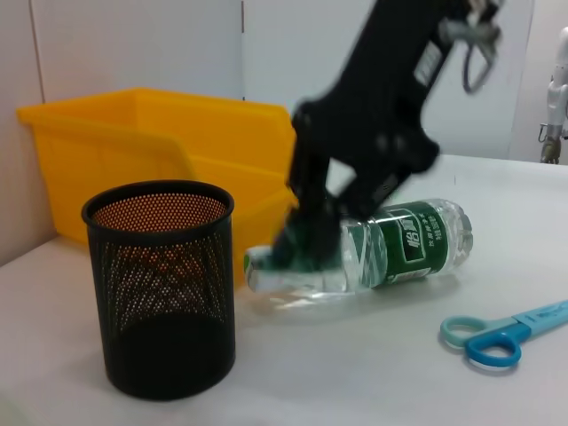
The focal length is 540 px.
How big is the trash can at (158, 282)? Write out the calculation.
Actual span ≈ 13.1 cm
Edges: (157, 181), (160, 399)
Span in the image = √((160 - 157)² + (399 - 181)²) = 218 px
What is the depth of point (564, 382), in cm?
32.4
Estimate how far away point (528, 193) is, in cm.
62.7
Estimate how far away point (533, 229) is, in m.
0.531
